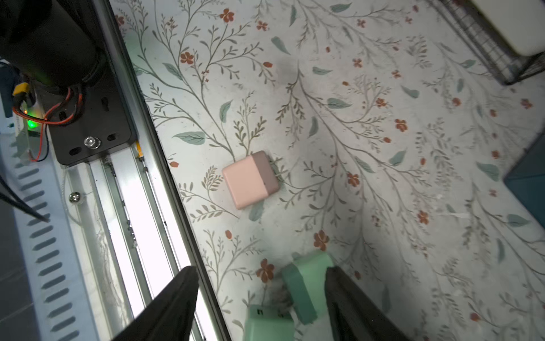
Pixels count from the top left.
the pale pink cube-shaped plug width: 44 millimetres
the pale pink cube-shaped plug camera range: 181 millimetres
